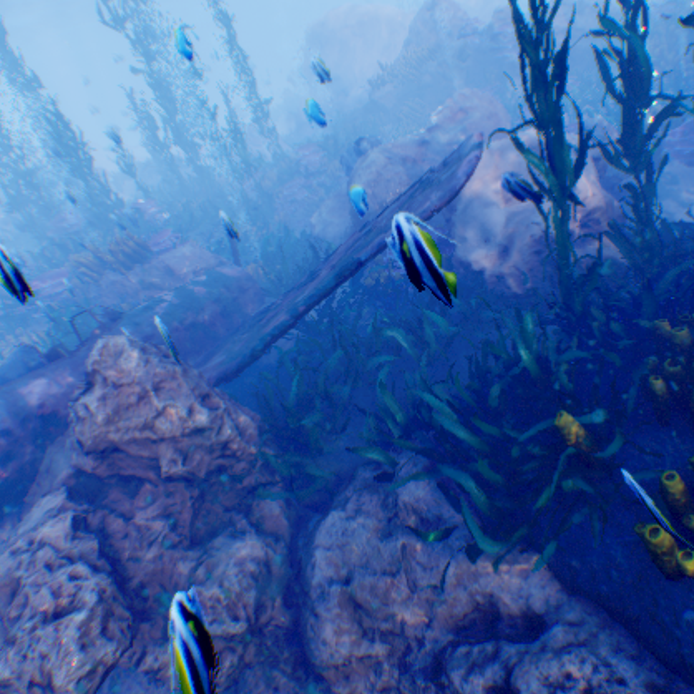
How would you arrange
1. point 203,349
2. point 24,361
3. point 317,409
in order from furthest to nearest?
1. point 203,349
2. point 24,361
3. point 317,409

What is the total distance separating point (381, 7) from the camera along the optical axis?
26.7m

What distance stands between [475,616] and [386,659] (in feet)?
2.86

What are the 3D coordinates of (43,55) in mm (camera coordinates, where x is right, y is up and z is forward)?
(-37353, 36525, 67118)

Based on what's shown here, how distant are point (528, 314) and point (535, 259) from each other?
2539mm

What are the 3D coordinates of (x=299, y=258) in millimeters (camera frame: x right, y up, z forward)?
(-1121, 2259, 13240)

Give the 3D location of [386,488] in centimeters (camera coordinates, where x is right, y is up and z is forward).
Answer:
(45, -149, 584)

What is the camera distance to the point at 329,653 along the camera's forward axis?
200 inches

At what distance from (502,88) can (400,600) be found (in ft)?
56.6

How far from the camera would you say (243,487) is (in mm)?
6682

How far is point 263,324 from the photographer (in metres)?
8.44

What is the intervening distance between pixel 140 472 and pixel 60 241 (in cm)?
1284

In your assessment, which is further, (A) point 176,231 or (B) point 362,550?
(A) point 176,231

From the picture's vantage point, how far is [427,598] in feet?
16.1

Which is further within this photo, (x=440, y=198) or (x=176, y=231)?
(x=176, y=231)

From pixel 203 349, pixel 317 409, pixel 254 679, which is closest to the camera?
pixel 254 679

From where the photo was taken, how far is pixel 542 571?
4.62 metres

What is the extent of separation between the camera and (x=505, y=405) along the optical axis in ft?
18.0

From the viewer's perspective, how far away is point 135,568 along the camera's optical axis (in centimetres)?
578

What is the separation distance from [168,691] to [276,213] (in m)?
14.1

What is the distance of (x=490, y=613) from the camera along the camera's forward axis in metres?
4.67

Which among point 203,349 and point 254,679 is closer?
point 254,679

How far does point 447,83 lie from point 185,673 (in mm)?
19851
